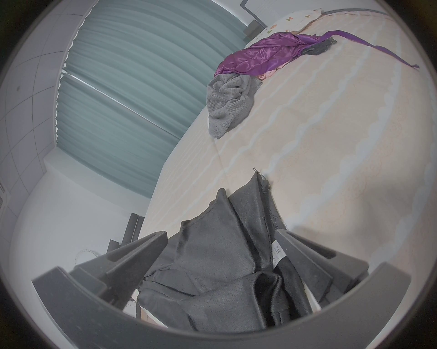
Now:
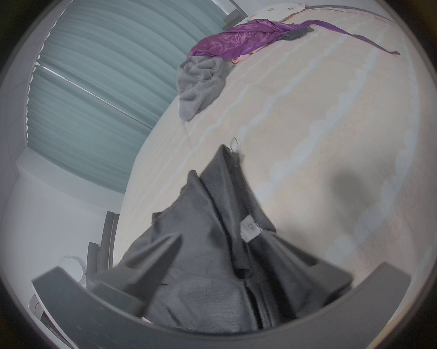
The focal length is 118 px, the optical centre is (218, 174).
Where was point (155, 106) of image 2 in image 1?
[182, 117]
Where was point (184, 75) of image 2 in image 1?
[214, 94]
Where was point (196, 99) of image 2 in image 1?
[227, 118]
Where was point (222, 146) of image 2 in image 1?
[256, 173]
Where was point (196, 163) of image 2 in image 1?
[227, 183]
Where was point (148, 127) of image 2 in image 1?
[175, 136]
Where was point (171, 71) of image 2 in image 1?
[197, 84]
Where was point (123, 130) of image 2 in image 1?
[152, 139]
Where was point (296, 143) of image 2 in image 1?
[326, 178]
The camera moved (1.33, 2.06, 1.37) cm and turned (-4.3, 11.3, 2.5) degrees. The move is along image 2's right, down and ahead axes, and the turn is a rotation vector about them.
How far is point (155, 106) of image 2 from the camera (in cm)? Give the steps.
Match in image 1: (182, 117)
Lens distortion: too large to triangulate
Depth by eye ~ 123.6 cm
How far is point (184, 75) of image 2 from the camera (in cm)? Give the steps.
Match in image 1: (214, 94)
Lens distortion: too large to triangulate
Depth by eye ~ 24.6 cm
